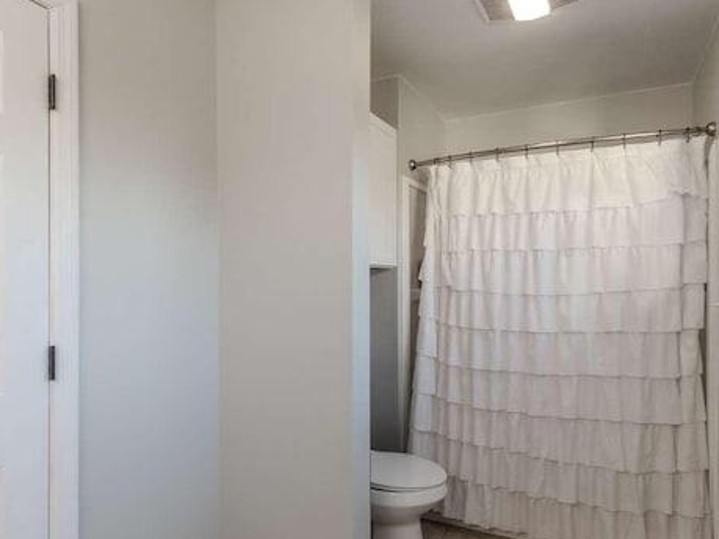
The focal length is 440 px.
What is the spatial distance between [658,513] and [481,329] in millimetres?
1131

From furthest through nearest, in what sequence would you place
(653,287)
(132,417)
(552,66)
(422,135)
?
(422,135) → (552,66) → (653,287) → (132,417)

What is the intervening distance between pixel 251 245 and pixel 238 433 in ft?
2.37

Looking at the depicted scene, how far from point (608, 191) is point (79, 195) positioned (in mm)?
2049

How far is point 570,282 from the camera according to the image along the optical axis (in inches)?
79.8

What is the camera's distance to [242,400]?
1.75 m

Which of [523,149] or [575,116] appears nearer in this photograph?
[523,149]

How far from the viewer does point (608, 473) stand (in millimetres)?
1934

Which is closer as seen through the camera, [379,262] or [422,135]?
[379,262]

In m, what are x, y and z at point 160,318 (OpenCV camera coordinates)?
(-0.67, 0.17, 1.60)

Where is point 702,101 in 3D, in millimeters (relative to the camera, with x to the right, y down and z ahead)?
(1704, -837, 2051)

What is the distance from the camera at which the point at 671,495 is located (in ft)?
5.93

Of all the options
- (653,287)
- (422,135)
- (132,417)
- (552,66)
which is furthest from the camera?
(422,135)

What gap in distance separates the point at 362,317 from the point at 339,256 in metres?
0.23

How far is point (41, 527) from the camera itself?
4.27ft

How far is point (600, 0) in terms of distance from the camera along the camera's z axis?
1.74 meters

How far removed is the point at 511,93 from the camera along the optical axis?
261 cm

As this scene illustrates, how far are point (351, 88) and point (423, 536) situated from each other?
7.10ft

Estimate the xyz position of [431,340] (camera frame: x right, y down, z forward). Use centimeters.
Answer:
(40, 39, 240)

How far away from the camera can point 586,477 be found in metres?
1.99

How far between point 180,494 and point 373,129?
1706 millimetres

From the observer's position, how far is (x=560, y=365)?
2032mm

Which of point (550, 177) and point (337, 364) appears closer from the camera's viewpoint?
point (337, 364)
